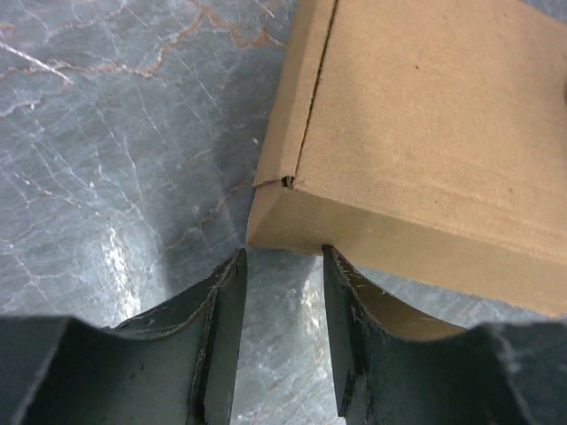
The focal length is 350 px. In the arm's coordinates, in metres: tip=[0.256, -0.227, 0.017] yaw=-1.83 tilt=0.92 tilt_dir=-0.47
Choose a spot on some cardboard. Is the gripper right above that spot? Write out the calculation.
Cardboard: pixel (414, 157)
Spot straight below the gripper: (278, 256)
Gap right in the image ≈ 0.034 m
Gap up in the image ≈ 0.037 m
Image right, in the arm's axes = (cos(yaw), sin(yaw)) = (cos(-1.83), sin(-1.83)) = (-0.256, -0.967)
Image up, in the arm's axes = (-sin(yaw), cos(yaw)) = (0.967, -0.256)
Move = gap right · image right + gap up · image up = 0.034 · (-0.256, -0.967) + 0.037 · (0.967, -0.256) = (0.027, -0.042) m
Goal = tip + move = (0.256, -0.227) + (0.027, -0.042) = (0.283, -0.269) m
Distance to move = √(0.027² + (-0.042)²) = 0.050 m
Lined up (within 0.02 m)? 0.050 ≥ 0.02, so no
